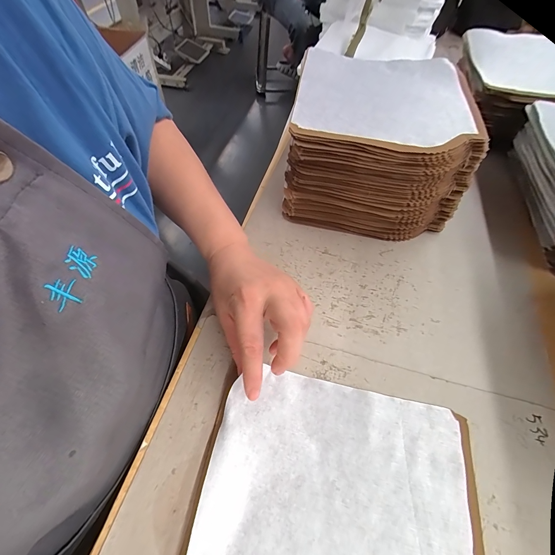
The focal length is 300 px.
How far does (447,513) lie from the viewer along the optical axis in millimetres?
236

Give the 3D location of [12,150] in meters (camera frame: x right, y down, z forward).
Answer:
(-0.130, -0.062, 0.145)

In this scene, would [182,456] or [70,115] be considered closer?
[70,115]

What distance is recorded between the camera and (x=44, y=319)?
15.8cm

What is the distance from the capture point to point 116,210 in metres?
0.201

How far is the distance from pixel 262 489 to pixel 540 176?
555 mm

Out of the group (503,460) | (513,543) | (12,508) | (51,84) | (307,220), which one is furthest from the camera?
(307,220)

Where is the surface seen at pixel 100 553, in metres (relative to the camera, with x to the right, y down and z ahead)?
(-0.125, 0.195, 0.209)

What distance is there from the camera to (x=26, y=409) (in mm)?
154

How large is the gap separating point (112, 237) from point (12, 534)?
0.159 metres

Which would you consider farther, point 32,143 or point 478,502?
point 478,502

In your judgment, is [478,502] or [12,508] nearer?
[12,508]

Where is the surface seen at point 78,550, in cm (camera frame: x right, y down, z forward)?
(-16.6, 22.8, 24.8)

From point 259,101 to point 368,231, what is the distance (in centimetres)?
205.4

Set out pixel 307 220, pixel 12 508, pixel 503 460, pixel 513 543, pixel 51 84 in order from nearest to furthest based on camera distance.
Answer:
pixel 12 508 → pixel 51 84 → pixel 513 543 → pixel 503 460 → pixel 307 220

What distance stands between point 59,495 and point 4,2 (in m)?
0.248

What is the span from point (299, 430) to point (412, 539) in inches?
4.40

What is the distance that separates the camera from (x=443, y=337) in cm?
32.5

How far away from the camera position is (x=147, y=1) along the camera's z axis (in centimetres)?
204.7

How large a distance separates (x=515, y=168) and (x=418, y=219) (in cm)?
29.8

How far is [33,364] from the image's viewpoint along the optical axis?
0.158 meters

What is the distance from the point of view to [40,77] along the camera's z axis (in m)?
0.164

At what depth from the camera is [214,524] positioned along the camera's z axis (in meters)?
0.218
